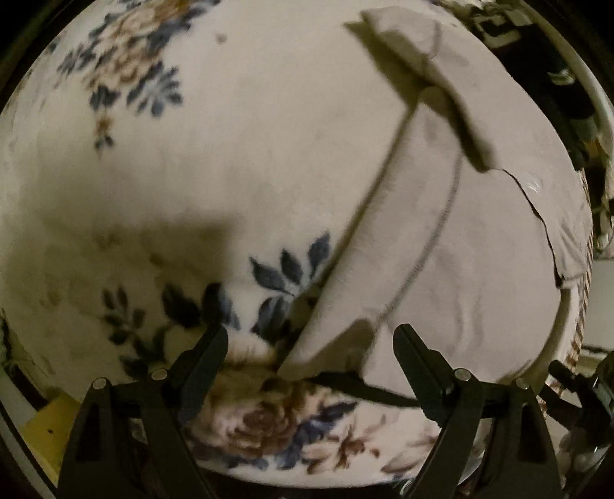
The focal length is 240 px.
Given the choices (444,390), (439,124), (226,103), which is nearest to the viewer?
(444,390)

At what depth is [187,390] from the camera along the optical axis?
61mm

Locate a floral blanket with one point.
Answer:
(230, 161)

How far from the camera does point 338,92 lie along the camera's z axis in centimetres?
9.3

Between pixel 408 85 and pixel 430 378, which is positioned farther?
pixel 408 85

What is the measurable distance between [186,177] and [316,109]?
6.5 centimetres

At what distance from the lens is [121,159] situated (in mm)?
71

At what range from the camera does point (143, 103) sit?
0.07 m

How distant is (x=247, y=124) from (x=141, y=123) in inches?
1.96

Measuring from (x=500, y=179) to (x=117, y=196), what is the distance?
0.743 feet

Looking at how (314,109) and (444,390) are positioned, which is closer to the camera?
(444,390)

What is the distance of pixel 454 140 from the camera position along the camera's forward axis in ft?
0.35

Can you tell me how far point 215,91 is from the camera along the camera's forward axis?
0.255ft

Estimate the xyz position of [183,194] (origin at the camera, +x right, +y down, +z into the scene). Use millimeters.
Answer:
(-52, -28, 85)

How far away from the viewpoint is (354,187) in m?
0.10

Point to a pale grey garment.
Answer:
(479, 246)

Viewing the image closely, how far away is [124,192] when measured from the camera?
0.07 meters

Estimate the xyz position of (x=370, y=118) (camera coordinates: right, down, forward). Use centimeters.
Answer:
(3.1, -7.1, 9.8)

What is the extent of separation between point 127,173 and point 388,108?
0.13 meters
